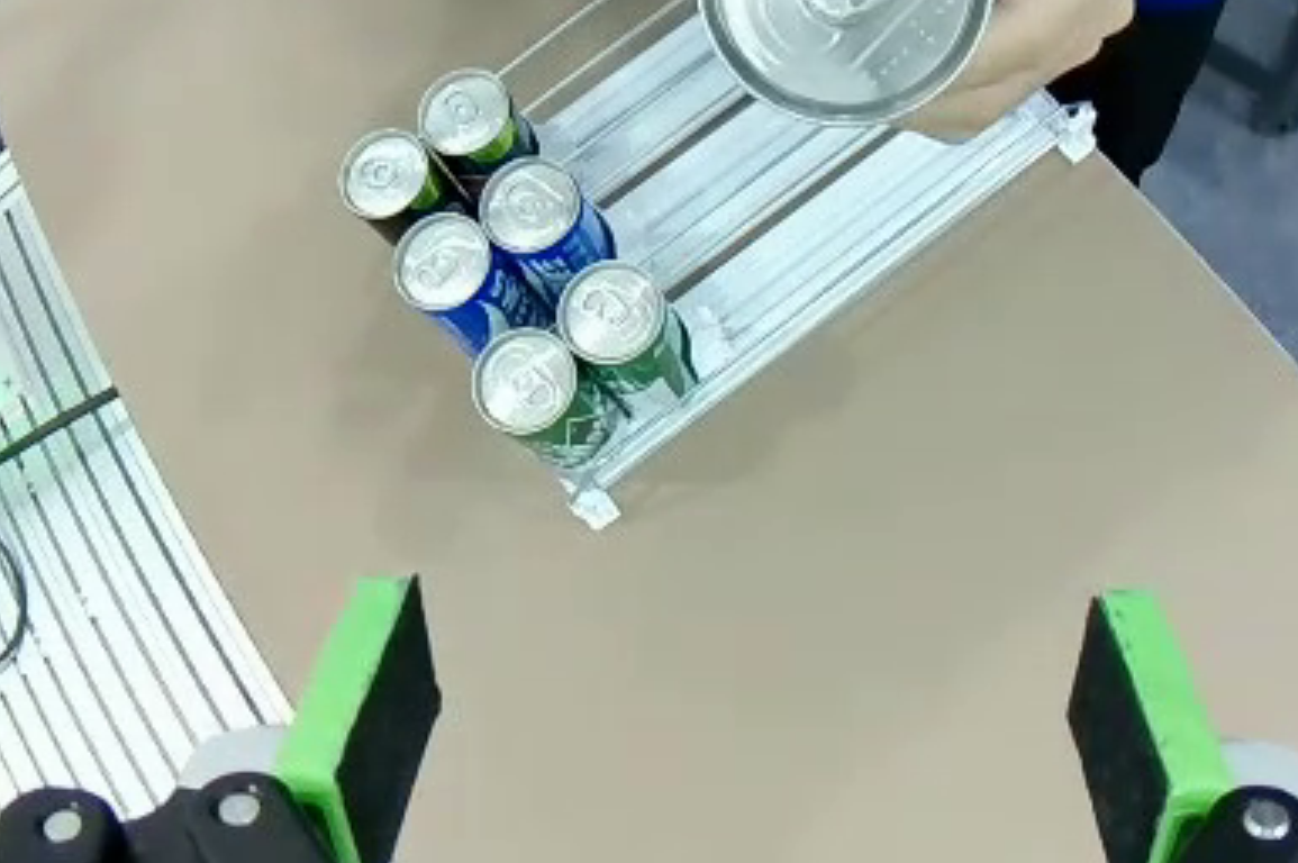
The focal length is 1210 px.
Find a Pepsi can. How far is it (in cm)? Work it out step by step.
Location: (453, 278)
Opposite edges: (435, 318), (504, 254)
Apparent size = √((504 − 435)² + (318 − 254)²) = 94 px
Physical size ≈ 4.7 cm
Distance = focal length × physical size ÷ apparent size = 1210 × 4.7 ÷ 94 = 60.5 cm
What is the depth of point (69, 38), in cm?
85.1
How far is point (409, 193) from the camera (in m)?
0.625
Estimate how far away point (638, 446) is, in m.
0.688
